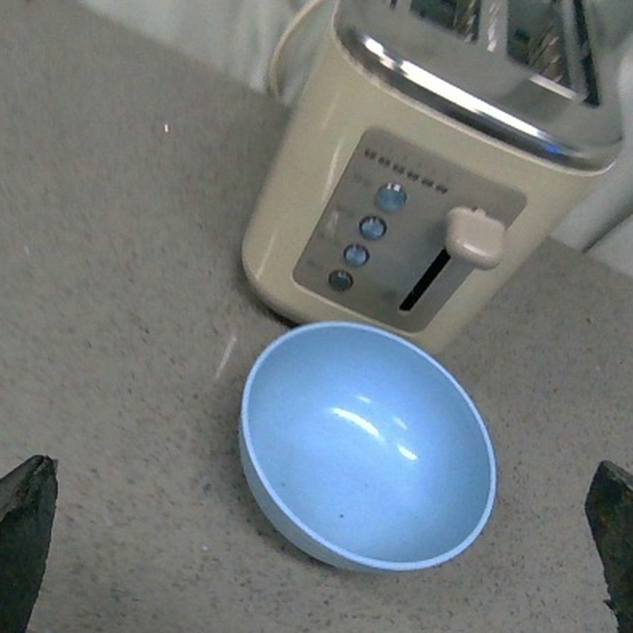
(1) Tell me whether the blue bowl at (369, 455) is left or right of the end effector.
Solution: right
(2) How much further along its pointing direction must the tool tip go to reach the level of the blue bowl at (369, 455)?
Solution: 21.3 cm
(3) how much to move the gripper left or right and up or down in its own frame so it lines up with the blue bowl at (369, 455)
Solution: 5.5 cm right and 16.2 cm down
